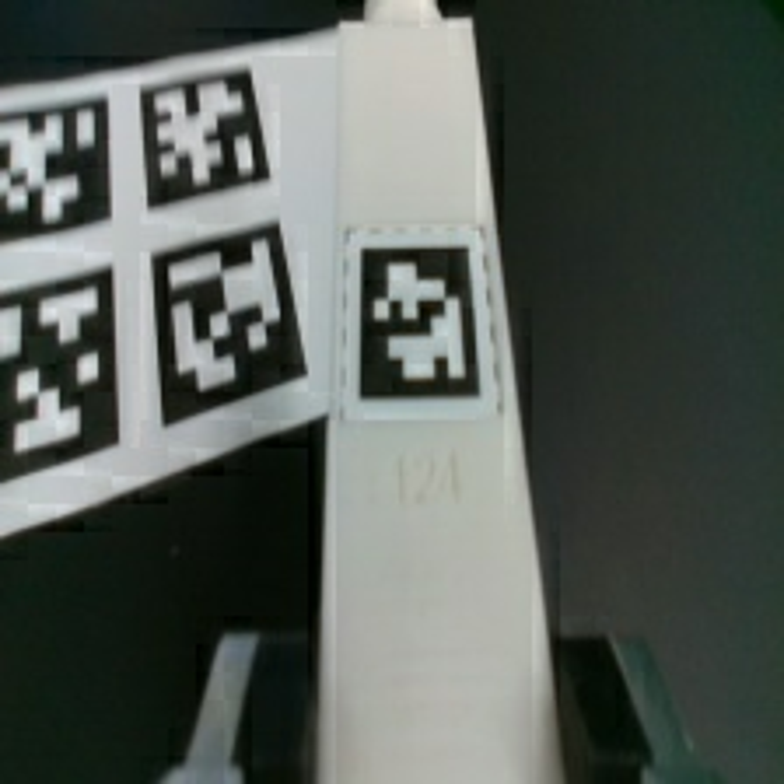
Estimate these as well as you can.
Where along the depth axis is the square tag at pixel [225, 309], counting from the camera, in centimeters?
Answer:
Maybe 20.3 centimeters.
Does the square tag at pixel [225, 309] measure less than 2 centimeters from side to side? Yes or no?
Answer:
No.
